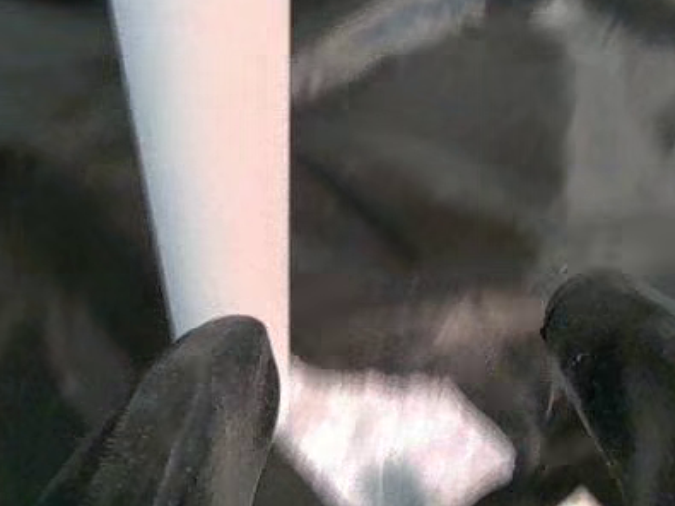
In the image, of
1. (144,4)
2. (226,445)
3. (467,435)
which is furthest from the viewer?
(467,435)

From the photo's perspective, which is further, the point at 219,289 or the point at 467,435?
the point at 467,435

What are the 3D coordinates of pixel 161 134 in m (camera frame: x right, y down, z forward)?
(-0.030, -0.021, 0.120)

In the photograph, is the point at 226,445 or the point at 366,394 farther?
the point at 366,394

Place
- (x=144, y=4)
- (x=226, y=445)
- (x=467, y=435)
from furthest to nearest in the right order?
(x=467, y=435) → (x=144, y=4) → (x=226, y=445)

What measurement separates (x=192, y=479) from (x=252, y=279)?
74mm

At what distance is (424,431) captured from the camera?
180 millimetres

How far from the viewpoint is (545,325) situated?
107 millimetres

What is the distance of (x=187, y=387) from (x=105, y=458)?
12 millimetres

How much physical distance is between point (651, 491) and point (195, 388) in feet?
0.169

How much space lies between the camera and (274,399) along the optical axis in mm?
106

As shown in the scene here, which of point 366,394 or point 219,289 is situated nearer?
point 219,289

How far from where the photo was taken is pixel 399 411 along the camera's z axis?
182 millimetres

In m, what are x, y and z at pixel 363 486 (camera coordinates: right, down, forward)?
(0.006, 0.057, 0.169)

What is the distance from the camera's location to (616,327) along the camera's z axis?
0.283 ft

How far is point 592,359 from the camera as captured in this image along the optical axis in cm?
9.2

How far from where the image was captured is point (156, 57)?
11.2cm

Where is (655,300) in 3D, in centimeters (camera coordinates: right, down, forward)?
(4.0, 0.6, 8.6)

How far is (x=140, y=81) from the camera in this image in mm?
117

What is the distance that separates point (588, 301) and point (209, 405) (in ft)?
0.176

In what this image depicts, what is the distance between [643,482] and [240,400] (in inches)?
1.87

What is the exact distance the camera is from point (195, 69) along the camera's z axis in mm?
112

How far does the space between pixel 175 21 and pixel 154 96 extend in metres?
0.014
